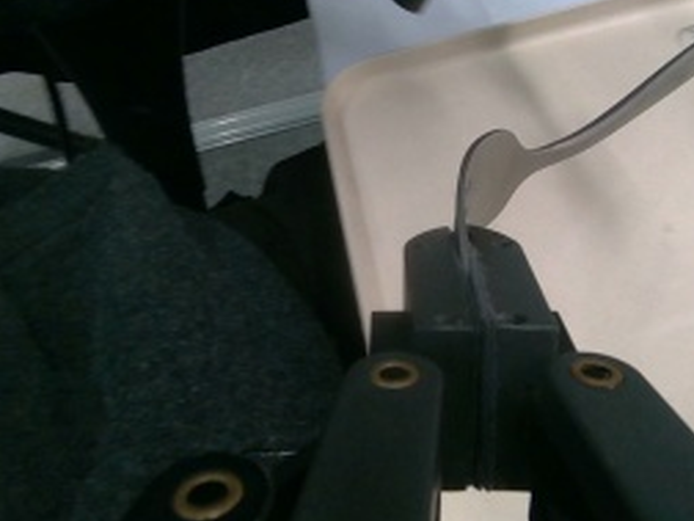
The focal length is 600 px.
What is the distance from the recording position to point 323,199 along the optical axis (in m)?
0.38

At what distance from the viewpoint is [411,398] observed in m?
0.07

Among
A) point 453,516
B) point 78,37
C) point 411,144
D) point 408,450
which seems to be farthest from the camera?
point 78,37

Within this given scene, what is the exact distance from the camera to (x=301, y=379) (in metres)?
0.26

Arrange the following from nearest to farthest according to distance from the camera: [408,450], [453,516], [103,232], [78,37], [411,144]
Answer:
[408,450] < [453,516] < [103,232] < [411,144] < [78,37]

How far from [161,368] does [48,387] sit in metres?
0.04

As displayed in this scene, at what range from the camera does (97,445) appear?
218 millimetres

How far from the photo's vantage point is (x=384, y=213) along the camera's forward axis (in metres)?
0.28

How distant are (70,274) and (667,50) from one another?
0.32 m

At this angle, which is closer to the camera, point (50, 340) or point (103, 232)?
point (50, 340)

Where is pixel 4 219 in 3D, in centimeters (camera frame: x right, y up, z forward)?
(-15.0, 1.8, 27.6)

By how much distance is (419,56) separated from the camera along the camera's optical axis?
33.6cm

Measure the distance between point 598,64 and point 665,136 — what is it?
0.204ft

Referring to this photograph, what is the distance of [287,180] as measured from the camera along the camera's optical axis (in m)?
0.43

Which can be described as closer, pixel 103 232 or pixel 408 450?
pixel 408 450

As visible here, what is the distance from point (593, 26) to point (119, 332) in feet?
0.96

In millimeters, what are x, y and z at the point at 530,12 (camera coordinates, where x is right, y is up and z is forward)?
(113, 152, 354)

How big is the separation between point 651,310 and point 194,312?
18.8 centimetres

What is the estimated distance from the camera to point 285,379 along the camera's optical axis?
254 mm

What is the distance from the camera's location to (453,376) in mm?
84

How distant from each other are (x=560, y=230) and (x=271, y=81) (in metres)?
1.62

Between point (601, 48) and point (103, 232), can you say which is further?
point (601, 48)

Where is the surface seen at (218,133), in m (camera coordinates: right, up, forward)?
(-0.348, 0.351, 1.679)
